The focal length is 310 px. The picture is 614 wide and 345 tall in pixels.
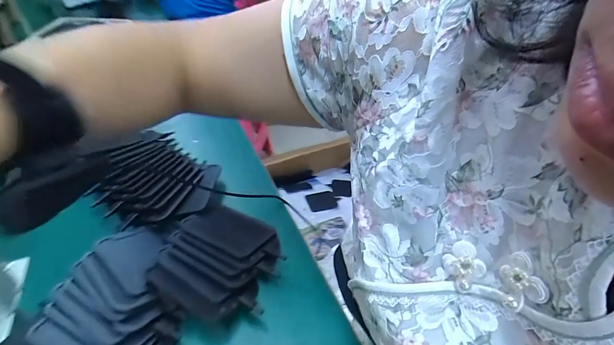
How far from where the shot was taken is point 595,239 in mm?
126

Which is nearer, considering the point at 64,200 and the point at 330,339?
the point at 64,200

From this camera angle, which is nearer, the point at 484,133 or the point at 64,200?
the point at 484,133

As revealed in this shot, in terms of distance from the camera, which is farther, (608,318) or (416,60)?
(416,60)

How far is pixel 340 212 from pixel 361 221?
82.0 centimetres

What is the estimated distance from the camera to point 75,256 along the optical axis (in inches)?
14.62

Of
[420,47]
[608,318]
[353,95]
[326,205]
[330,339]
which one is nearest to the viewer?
[608,318]

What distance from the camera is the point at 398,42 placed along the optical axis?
171 mm

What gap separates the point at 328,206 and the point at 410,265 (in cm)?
85.8

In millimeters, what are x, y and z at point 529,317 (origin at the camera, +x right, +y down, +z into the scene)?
(113, 74, 155)

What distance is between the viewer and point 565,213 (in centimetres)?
13.5

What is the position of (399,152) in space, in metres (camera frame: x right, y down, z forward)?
(0.051, -0.011, 0.168)

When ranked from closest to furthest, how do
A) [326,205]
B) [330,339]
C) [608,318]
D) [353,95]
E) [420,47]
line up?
1. [608,318]
2. [420,47]
3. [353,95]
4. [330,339]
5. [326,205]

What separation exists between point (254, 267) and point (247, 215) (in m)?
0.098

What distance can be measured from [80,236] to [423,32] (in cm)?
43.2

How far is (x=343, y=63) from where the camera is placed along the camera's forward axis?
0.193 metres

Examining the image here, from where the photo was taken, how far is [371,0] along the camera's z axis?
17.3 cm

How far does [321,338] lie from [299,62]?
264 millimetres

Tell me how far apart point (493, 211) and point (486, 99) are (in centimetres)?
5.9

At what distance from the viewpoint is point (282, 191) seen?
3.420 feet

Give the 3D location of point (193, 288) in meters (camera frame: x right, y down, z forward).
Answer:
(-0.112, 0.114, 0.302)

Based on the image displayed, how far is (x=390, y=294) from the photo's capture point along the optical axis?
18.3cm

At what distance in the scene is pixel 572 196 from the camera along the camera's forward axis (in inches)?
5.23
